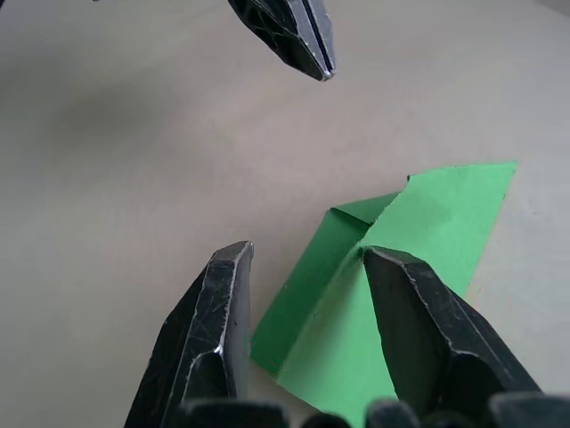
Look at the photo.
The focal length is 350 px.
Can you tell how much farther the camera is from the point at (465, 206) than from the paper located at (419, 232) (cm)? How much farther the point at (465, 206) is than the paper located at (419, 232) from the camera: 2.1cm.
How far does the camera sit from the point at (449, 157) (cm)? The photo places the point at (449, 157) at a depth of 17.1cm.
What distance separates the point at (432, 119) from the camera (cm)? The photo places the point at (432, 119) at a depth of 18.5cm.
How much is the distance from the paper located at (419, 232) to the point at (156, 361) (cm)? A string stretched from the paper located at (419, 232) to the point at (156, 361) would measure 9.2cm.
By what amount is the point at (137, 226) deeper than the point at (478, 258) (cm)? From the viewpoint, the point at (137, 226) is farther than the point at (478, 258) by approximately 4.0cm.
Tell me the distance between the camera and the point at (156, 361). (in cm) Measured from the camera, the point at (156, 361) is 6.0cm away.
